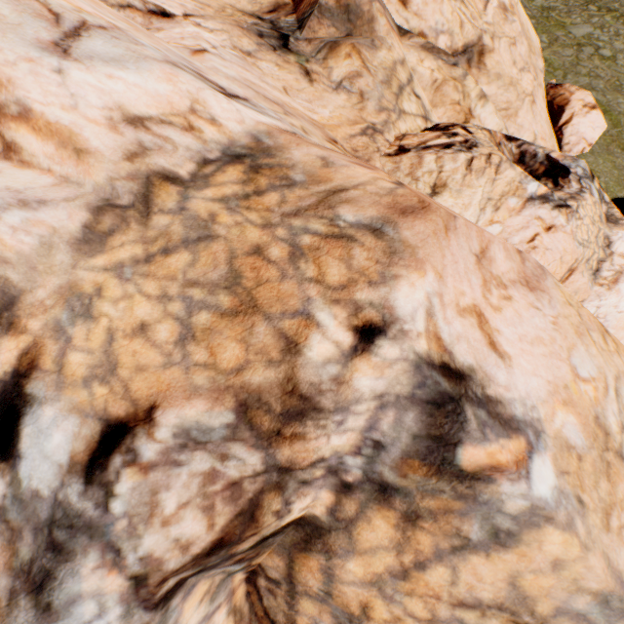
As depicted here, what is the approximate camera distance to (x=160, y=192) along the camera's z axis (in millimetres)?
3027

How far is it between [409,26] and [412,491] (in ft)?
47.2

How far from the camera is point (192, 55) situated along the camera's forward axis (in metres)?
5.58

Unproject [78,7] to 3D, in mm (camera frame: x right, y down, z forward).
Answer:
(-2453, -3201, 3277)

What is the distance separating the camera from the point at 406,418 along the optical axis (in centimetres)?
241

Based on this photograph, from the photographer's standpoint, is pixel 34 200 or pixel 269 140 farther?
pixel 269 140

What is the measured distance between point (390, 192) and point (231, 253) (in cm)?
164

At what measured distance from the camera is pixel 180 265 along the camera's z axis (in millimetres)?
2643

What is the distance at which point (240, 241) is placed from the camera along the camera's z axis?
2.69 m

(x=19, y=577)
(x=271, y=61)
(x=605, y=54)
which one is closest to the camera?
(x=19, y=577)

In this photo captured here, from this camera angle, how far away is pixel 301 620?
10.4 ft

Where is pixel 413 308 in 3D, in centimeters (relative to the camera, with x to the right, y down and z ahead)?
(79, -3, 243)

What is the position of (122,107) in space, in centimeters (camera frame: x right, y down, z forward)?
(-186, -201, 307)

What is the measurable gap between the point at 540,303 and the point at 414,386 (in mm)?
2315

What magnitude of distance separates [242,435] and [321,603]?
2106 mm

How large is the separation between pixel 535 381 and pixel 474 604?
6.34ft

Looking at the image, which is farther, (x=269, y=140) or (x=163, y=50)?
(x=163, y=50)

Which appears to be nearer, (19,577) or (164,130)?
(19,577)

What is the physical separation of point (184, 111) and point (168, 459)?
11.2 ft

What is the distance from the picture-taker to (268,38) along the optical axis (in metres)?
8.01

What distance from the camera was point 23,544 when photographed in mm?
2006

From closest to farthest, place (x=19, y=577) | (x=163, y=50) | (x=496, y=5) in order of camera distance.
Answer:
1. (x=19, y=577)
2. (x=163, y=50)
3. (x=496, y=5)

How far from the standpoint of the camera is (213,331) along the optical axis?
236 centimetres
